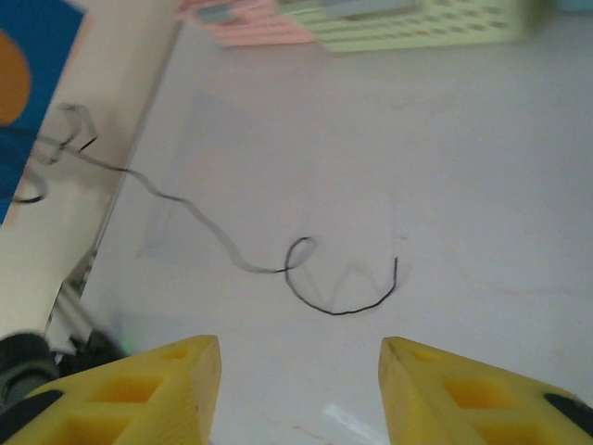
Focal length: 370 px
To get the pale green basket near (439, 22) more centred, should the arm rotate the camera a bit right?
yes
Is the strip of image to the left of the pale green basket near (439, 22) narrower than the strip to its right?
no
